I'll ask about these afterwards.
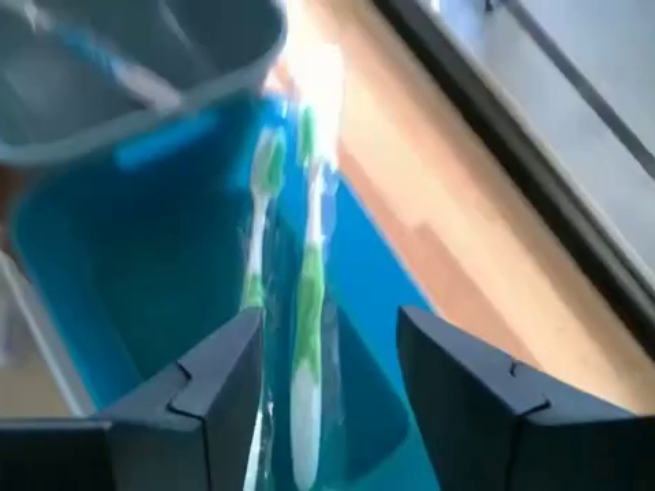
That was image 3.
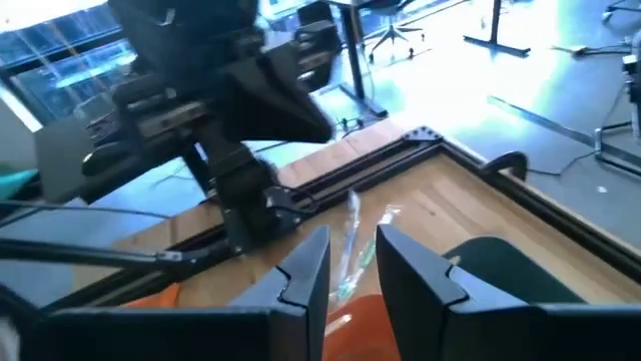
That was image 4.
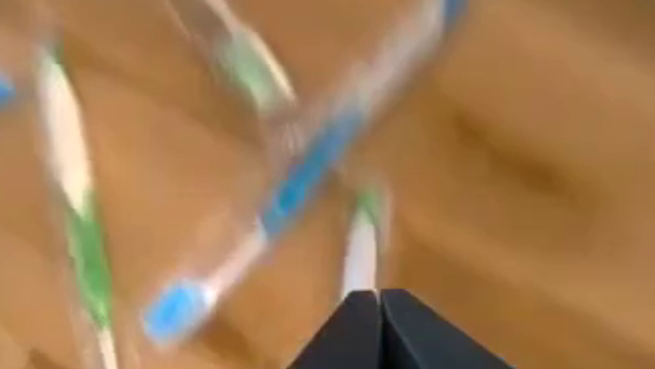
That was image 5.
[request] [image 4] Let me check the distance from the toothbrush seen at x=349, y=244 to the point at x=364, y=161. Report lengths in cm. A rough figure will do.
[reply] Somewhere around 19 cm.
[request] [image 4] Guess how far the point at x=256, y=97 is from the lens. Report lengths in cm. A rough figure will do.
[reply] The depth is 21 cm.
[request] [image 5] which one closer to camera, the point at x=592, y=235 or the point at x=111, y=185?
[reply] The nearer one is the point at x=592, y=235.
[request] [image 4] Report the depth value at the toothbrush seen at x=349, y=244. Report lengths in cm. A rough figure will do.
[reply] Maybe 51 cm.
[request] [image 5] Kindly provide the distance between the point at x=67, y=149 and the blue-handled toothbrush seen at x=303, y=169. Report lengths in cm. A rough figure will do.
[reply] approx 10 cm
